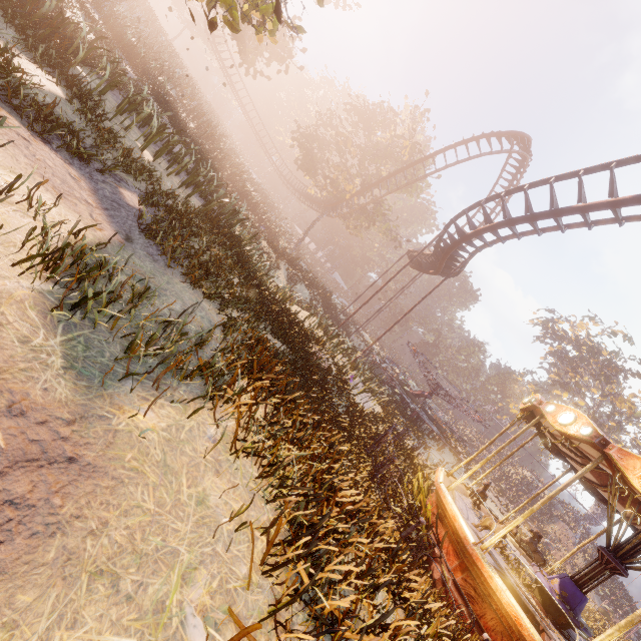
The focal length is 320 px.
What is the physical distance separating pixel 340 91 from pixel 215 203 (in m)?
61.4

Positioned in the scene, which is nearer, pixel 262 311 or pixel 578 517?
pixel 262 311

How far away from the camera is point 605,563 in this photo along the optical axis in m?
8.12

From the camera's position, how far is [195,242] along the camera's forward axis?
25.2 ft

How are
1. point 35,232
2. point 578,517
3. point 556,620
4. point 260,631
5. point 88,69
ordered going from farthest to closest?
point 578,517
point 88,69
point 556,620
point 35,232
point 260,631

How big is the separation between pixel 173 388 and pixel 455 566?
7950mm

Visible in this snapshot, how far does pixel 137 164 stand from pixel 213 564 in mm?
8366

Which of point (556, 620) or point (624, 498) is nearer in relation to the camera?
point (556, 620)

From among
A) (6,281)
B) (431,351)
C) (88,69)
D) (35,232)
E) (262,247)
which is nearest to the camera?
(6,281)

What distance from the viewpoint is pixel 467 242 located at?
16.7 metres

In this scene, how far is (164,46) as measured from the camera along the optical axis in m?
28.8

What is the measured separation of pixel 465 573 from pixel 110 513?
8239 mm

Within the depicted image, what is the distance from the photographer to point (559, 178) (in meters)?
12.5

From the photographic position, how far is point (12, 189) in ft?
10.6

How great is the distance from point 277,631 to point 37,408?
211 centimetres

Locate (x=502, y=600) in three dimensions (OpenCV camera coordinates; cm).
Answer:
(353, 544, 622)

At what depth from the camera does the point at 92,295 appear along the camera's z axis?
8.75ft

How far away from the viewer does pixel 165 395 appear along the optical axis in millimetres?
2682

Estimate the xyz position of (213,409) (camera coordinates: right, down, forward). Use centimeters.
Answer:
(-113, 94, 338)

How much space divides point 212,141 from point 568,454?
107 feet

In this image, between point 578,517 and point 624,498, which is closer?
point 624,498

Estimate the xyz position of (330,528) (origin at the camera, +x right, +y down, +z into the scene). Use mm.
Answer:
(87, 1898, 2928)

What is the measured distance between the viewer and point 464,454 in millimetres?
28078
